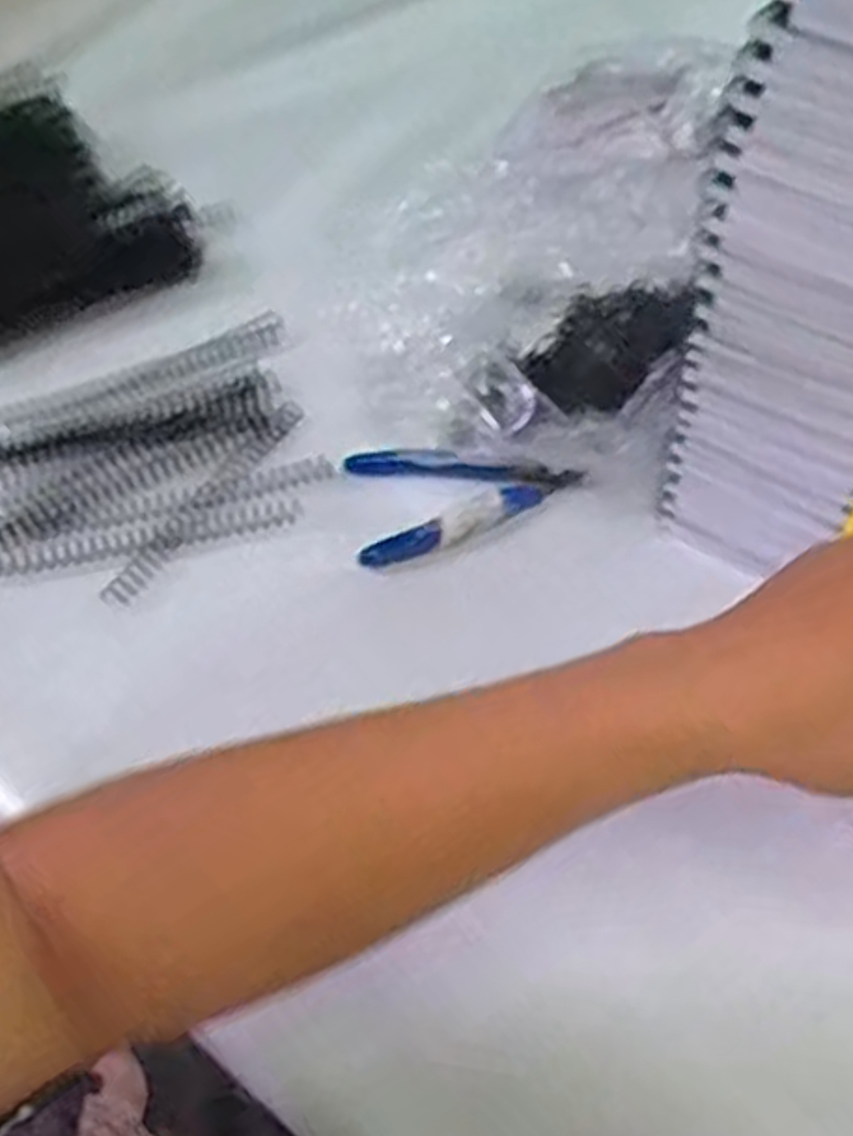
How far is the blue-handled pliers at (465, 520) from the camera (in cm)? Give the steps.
Edges: (341, 468), (581, 481)
Actual size across the view ≈ 11.6 cm
Size in pixels = sqrt((581 - 341)^2 + (481 - 468)^2) = 240 px
Focal length ≈ 1190 px
Distance = focal length * actual size / size in pixels = 1190 * 11.6 / 240 = 57.5 cm
